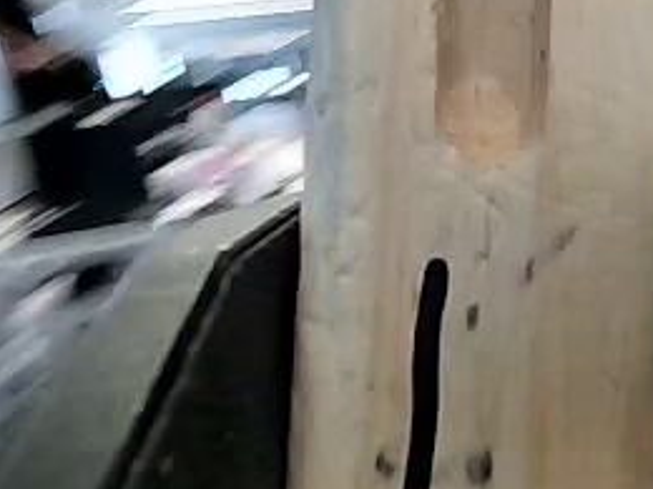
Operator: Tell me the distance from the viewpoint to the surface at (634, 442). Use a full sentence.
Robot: The camera's distance to the surface at (634, 442) comes out to 0.076 metres.
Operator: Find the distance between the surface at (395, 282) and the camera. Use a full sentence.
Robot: From the lens, the surface at (395, 282) is about 0.077 metres away.
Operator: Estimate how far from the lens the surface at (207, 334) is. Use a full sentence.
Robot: Seen from the camera, the surface at (207, 334) lies at a depth of 0.071 metres.
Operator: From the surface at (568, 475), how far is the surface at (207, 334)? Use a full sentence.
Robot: Measured in 3D, the distance from the surface at (568, 475) to the surface at (207, 334) is 0.039 metres.
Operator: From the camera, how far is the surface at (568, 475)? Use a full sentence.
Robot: In this image, the depth of the surface at (568, 475) is roughly 0.077 metres.
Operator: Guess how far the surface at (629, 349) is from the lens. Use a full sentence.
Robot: From the viewpoint of this photo, the surface at (629, 349) is 0.075 metres away.
